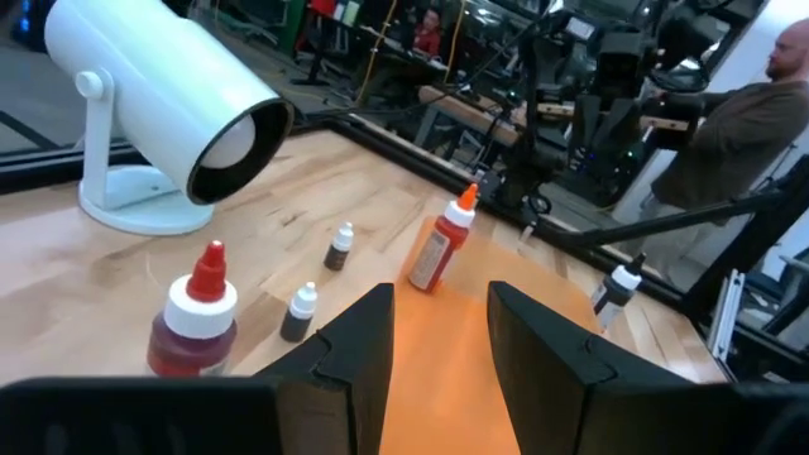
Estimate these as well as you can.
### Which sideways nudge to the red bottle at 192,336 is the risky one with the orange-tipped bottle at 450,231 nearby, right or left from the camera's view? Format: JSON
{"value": "right"}

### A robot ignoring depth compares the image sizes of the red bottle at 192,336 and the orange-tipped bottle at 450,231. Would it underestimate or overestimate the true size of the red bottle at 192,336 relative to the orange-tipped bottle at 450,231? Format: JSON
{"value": "overestimate"}

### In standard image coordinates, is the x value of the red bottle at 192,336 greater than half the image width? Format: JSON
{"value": "no"}

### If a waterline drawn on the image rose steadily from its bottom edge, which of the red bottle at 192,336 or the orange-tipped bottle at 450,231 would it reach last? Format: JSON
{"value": "the orange-tipped bottle"}

